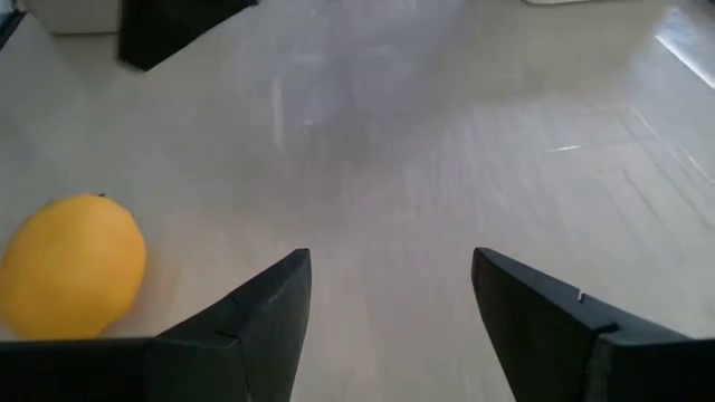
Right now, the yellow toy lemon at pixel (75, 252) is 15.8 cm from the gripper tips.
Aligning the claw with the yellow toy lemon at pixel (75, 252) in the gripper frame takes 14.6 cm to the left and 2.6 cm down.
